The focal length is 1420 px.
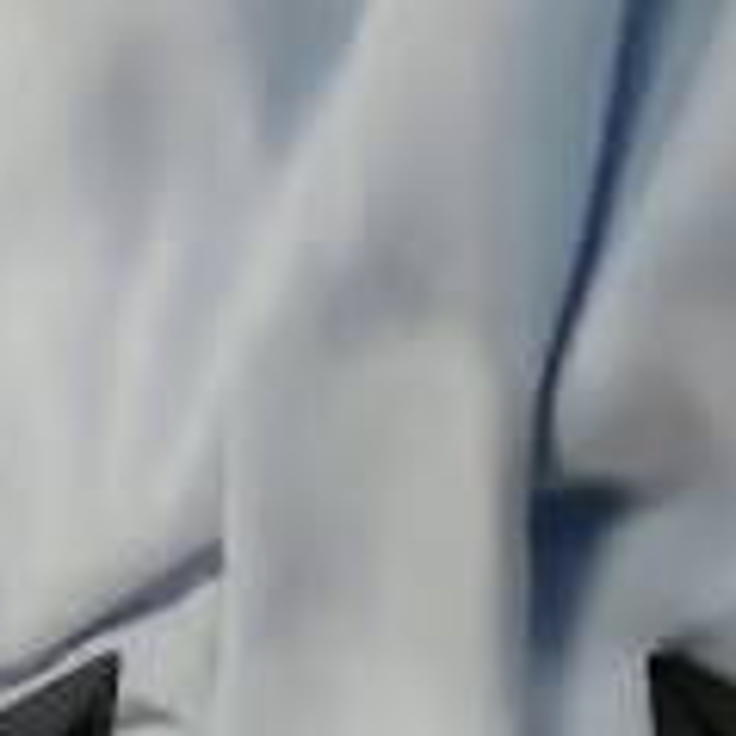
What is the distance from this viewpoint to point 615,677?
0.205 m

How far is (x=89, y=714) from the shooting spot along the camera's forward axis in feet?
0.576

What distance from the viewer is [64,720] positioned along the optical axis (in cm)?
16.7

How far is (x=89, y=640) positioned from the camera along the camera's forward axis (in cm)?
29.8

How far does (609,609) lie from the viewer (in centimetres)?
20.3

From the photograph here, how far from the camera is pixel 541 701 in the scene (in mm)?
211
